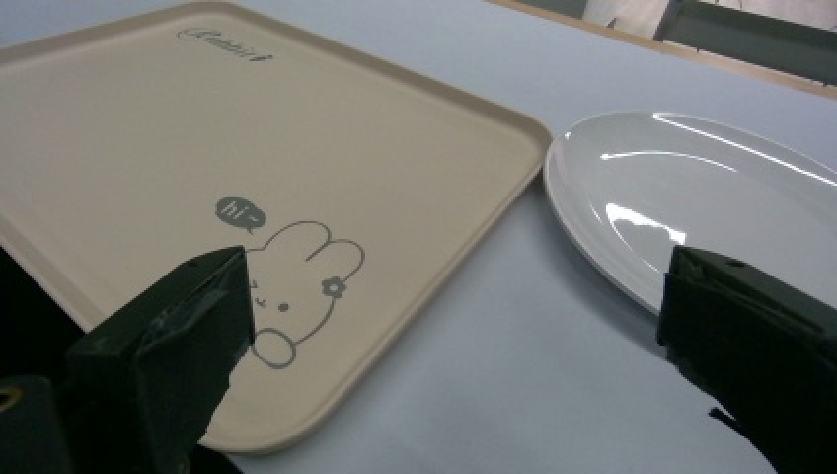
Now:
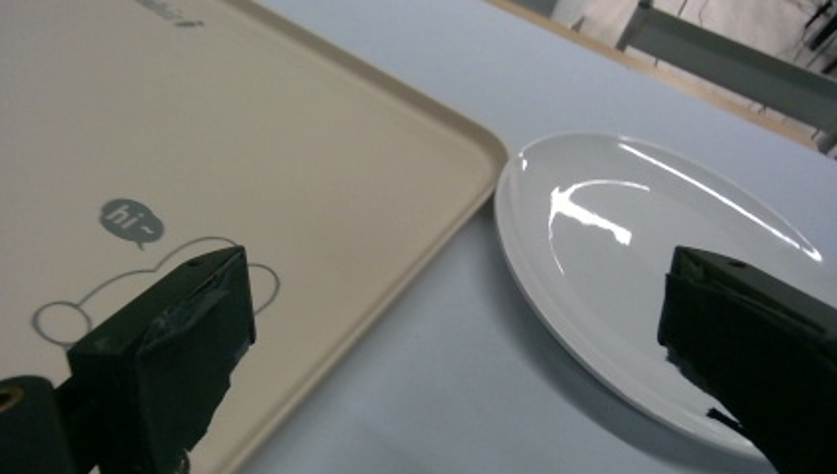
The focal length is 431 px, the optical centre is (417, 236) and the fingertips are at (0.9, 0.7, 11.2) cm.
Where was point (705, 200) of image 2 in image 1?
[751, 160]
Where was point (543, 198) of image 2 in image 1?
[590, 170]
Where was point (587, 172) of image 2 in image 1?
[630, 145]
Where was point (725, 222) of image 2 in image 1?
[773, 179]
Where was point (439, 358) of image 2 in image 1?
[505, 307]
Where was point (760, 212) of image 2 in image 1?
[810, 166]
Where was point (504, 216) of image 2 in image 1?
[553, 186]
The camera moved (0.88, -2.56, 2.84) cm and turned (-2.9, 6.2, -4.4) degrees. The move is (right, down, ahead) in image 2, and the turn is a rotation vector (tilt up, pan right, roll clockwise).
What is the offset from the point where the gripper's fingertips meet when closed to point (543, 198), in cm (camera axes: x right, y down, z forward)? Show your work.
Same point in image 1: (590, 170)
Lens distortion: small
With the camera's turn undone = (590, 170) rotated by (2.9, -6.2, 4.4) degrees = (544, 162)
Disparity in y = 162 - 198 = -36 px
Pixels from centre = 162 - 236 = -74 px
Depth = (focal length * move down - pixels from centre * move ahead) / disparity = (431 * (-2.56) - (-74) * 2.84) / (-36) = (-1103.36 - (-210.16)) / (-36) = -893.2 / (-36) = 24.8 cm
Right of the camera = (x - centre x) * depth / focal length = (543 - 417) * 24.8 / 431 = 7.3 cm
Down from the camera = (y - centre y) * depth / focal length = (198 - 236) * 24.8 / 431 = -2.2 cm
Offset = (right, down, depth) - fingertips = (7.3, -2.2, 24.8) - (0.9, 0.7, 11.2) = (6.4, -2.9, 13.6) cm
Is that point where the fingertips would close? no
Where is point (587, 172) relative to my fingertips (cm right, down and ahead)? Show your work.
Same point in image 1: (630, 145)
Lens distortion: small
With the camera's turn undone = (630, 145) rotated by (2.9, -6.2, 4.4) degrees = (583, 141)
Disparity in y = 141 - 172 = -31 px
Pixels from centre = 141 - 236 = -95 px
Depth = (focal length * move down - pixels from centre * move ahead) / disparity = (431 * (-2.56) - (-95) * 2.84) / (-31) = (-1103.36 - (-269.8)) / (-31) = -833.56 / (-31) = 26.9 cm
Right of the camera = (x - centre x) * depth / focal length = (587 - 417) * 26.9 / 431 = 10.6 cm
Down from the camera = (y - centre y) * depth / focal length = (172 - 236) * 26.9 / 431 = -4.0 cm
Offset = (right, down, depth) - fingertips = (10.6, -4.0, 26.9) - (0.9, 0.7, 11.2) = (9.7, -4.7, 15.7) cm
Is that point where the fingertips would close? no
